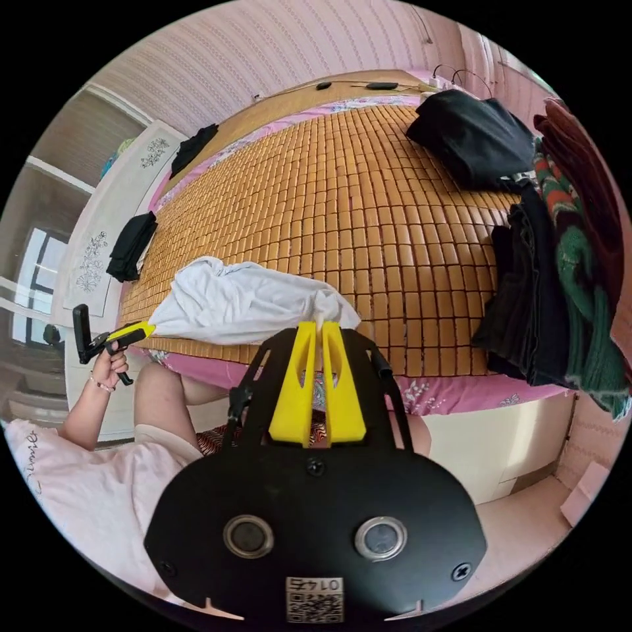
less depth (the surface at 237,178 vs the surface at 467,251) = surface at 467,251
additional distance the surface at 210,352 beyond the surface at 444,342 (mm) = 137
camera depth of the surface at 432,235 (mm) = 238
